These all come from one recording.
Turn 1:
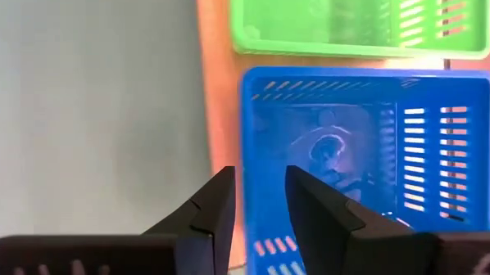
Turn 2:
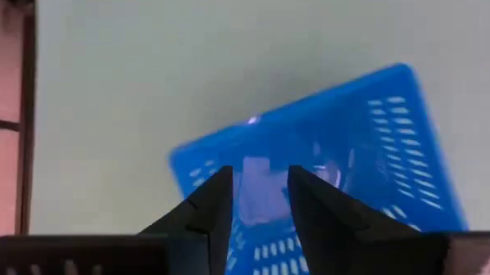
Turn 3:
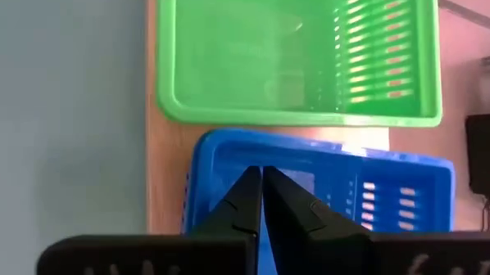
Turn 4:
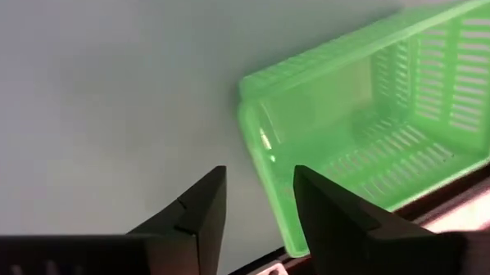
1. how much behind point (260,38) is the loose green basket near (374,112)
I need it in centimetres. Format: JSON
{"estimate_cm": 4.0}
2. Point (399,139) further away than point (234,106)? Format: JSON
{"estimate": true}
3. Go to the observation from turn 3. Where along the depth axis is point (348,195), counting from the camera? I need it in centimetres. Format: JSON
{"estimate_cm": 17.5}
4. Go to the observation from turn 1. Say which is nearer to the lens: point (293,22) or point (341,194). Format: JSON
{"estimate": "point (341,194)"}
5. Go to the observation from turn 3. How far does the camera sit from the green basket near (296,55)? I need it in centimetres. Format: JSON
{"estimate_cm": 18.6}
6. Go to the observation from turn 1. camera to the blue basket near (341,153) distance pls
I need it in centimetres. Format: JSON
{"estimate_cm": 19.8}
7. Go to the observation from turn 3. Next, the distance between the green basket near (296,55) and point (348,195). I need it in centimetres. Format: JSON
{"estimate_cm": 10.1}
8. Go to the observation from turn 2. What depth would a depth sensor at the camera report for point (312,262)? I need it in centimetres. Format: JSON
{"estimate_cm": 8.5}
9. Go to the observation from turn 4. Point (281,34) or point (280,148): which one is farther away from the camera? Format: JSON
{"estimate": "point (280,148)"}
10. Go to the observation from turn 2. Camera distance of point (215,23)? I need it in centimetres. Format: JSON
{"estimate_cm": 21.0}
